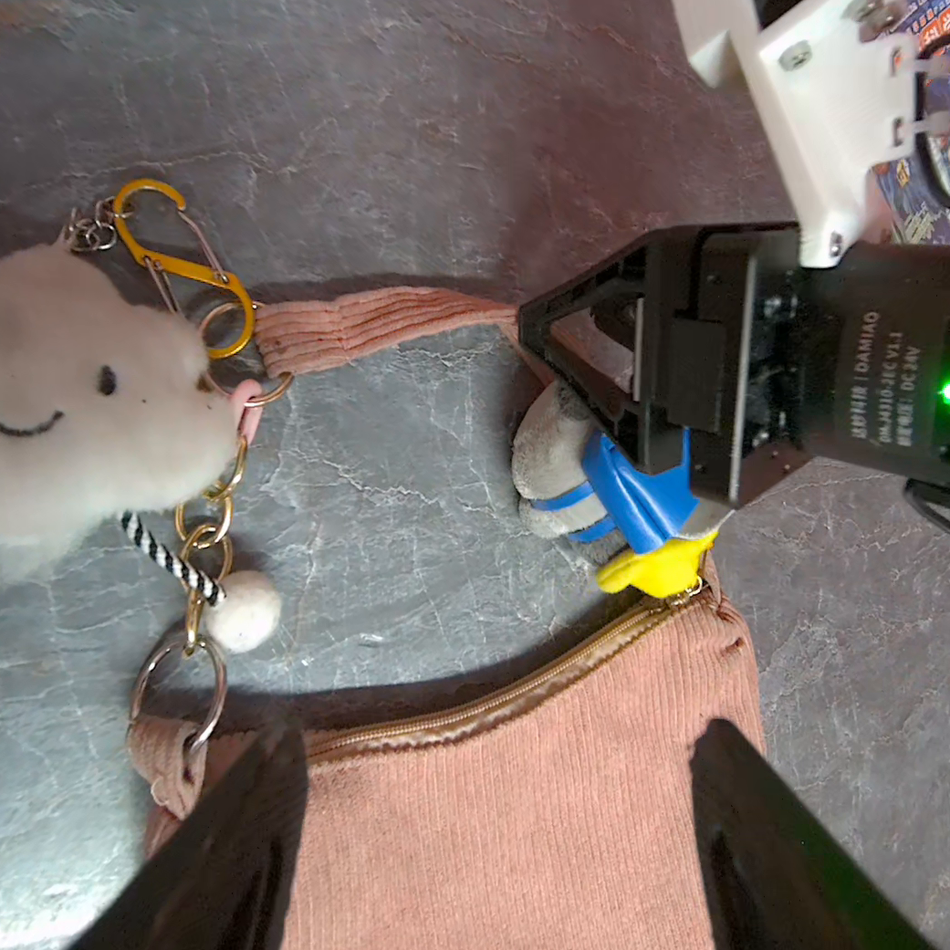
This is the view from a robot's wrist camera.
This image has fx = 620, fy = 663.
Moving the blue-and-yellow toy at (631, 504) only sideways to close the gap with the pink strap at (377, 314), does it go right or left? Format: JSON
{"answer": "left"}
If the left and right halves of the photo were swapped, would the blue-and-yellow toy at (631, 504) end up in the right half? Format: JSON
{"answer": "no"}
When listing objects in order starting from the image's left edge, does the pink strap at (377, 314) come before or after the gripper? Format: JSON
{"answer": "before"}
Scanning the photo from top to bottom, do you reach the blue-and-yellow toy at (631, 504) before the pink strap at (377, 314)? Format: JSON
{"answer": "no"}
